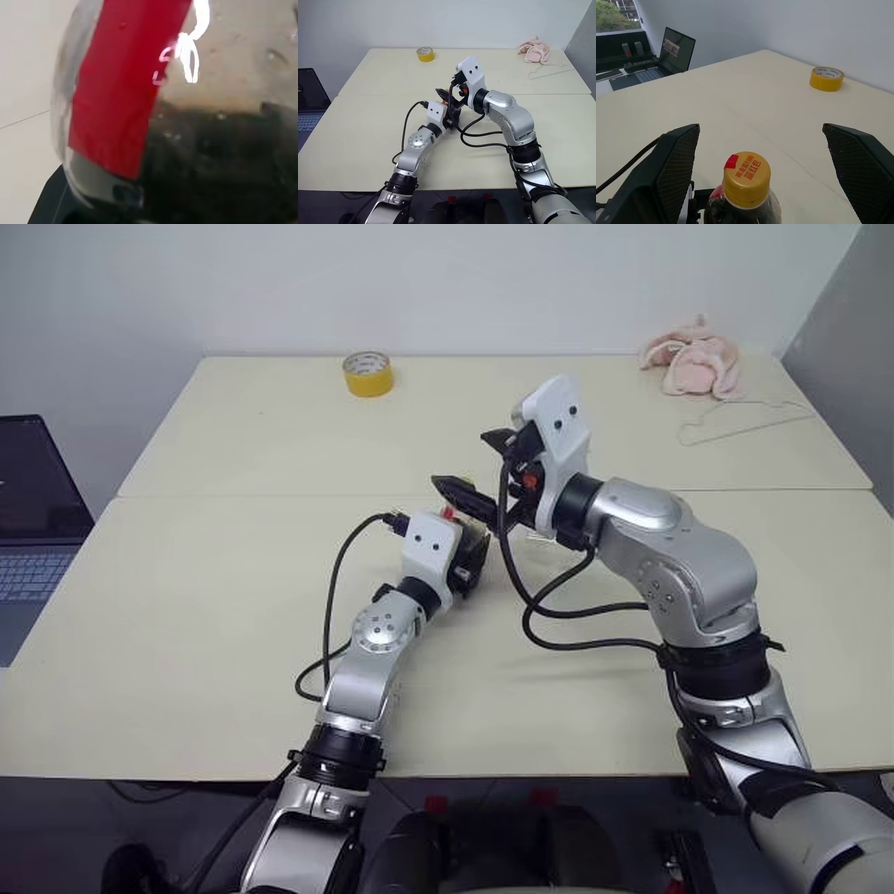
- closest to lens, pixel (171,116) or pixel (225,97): Pixel (171,116)
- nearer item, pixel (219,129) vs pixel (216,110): Pixel (219,129)
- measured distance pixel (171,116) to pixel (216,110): 0.036 m
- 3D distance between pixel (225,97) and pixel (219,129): 0.041 m
